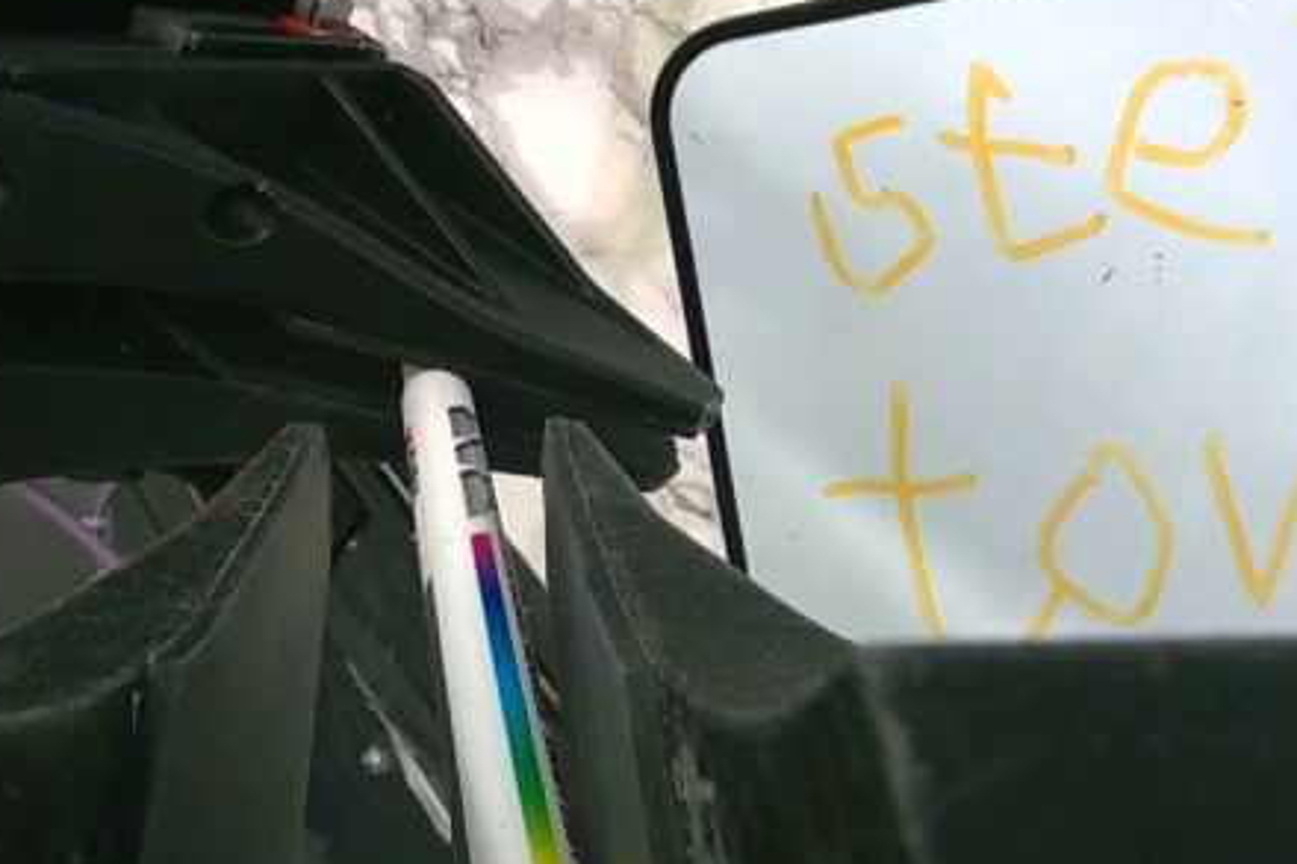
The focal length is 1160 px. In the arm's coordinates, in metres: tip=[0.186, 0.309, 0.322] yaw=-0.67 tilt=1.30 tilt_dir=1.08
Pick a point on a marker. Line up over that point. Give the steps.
Marker: at (452, 464)
Going straight down, the gripper lands at: (463, 455)
Offset right in the picture ≈ 0.000 m
Offset up in the picture ≈ -0.001 m
Picture right, in the arm's axes = (cos(yaw), sin(yaw)) = (cos(-0.67), sin(-0.67)) = (0.784, -0.621)
Picture up, in the arm's axes = (-sin(yaw), cos(yaw)) = (0.621, 0.784)
Move = offset right × picture right + offset up × picture up = 0.000 × (0.784, -0.621) + (-0.001) × (0.621, 0.784) = (-0.001, -0.001) m
Goal = tip + move = (0.186, 0.309) + (-0.001, -0.001) = (0.185, 0.308) m
Length of the move = √((-0.001)² + (-0.001)²) = 0.001 m
Lined up before the move (within 0.02 m)? 0.001 < 0.02, so yes
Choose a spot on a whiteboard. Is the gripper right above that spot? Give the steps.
Whiteboard: at (1047, 240)
Going straight down, the gripper lands at: (463, 455)
Offset right in the picture ≈ 0.064 m
Offset up in the picture ≈ 0.072 m
Picture right, in the arm's axes = (cos(yaw), sin(yaw)) = (cos(-0.67), sin(-0.67)) = (0.784, -0.621)
Picture up, in the arm's axes = (-sin(yaw), cos(yaw)) = (0.621, 0.784)
Move = offset right × picture right + offset up × picture up = 0.064 × (0.784, -0.621) + 0.072 × (0.621, 0.784) = (0.095, 0.017) m
Goal = tip + move = (0.186, 0.309) + (0.095, 0.017) = (0.281, 0.326) m
Length of the move = √(0.095² + 0.017²) = 0.097 m
Lined up (within 0.02 m)? 0.097 ≥ 0.02, so no
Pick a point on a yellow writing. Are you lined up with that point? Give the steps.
Yellow writing: at (865, 196)
Going straight down, the gripper lands at: (463, 455)
Offset right in the picture ≈ 0.025 m
Offset up in the picture ≈ 0.090 m
Picture right, in the arm's axes = (cos(yaw), sin(yaw)) = (cos(-0.67), sin(-0.67)) = (0.784, -0.621)
Picture up, in the arm's axes = (-sin(yaw), cos(yaw)) = (0.621, 0.784)
Move = offset right × picture right + offset up × picture up = 0.025 × (0.784, -0.621) + 0.090 × (0.621, 0.784) = (0.075, 0.055) m
Goal = tip + move = (0.186, 0.309) + (0.075, 0.055) = (0.261, 0.364) m
Length of the move = √(0.075² + 0.055²) = 0.093 m
Lined up (within 0.02 m)? 0.093 ≥ 0.02, so no
